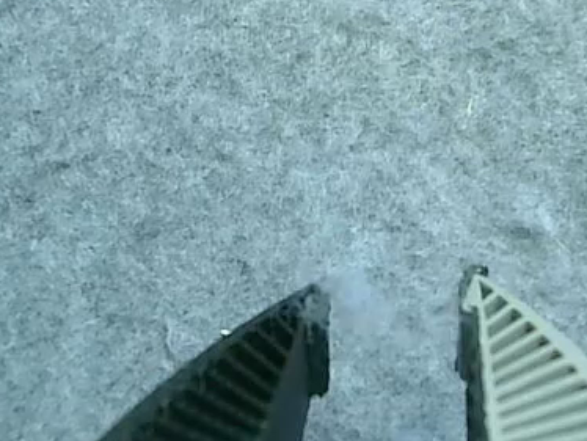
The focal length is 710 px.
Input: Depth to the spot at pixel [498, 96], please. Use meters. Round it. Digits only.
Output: 0.16
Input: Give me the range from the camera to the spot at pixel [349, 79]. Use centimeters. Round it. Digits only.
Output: 17
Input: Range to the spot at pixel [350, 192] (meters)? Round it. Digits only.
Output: 0.16
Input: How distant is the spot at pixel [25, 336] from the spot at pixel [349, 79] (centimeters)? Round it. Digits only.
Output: 10
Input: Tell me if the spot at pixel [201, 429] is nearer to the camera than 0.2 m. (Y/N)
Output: Y
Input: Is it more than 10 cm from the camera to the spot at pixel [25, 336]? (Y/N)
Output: Y
